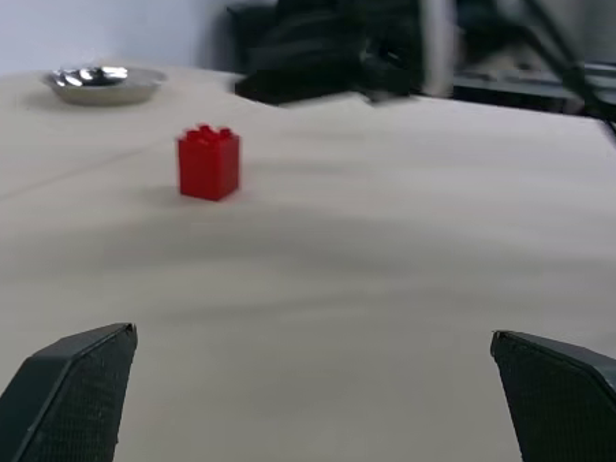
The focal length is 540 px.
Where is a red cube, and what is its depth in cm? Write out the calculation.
Position in the image: (208, 164)
Edge pixels: (208, 125), (208, 200)
Size in the image = 200 - 125 = 75 px
True size ≈ 4.9 cm
Depth = focal length · true size / size in the image = 540 · 4.9 / 75 = 35.3 cm
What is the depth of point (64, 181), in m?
0.389
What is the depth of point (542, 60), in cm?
25.7
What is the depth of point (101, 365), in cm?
8.3
